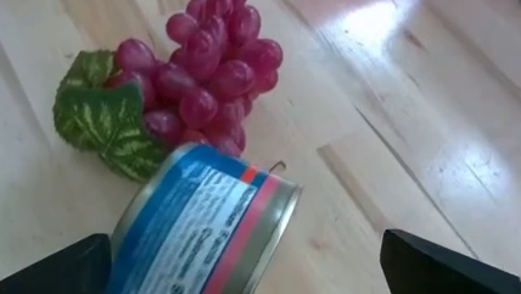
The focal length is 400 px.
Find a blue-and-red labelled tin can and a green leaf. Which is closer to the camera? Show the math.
Blue-and-red labelled tin can: pixel (200, 229), depth ≈ 11.3 cm
Green leaf: pixel (91, 68), depth ≈ 18.0 cm
Compare the depths: 11.3 < 18.0
Answer: blue-and-red labelled tin can
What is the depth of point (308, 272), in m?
0.20
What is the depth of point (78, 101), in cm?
17.8
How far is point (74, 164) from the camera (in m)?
0.20
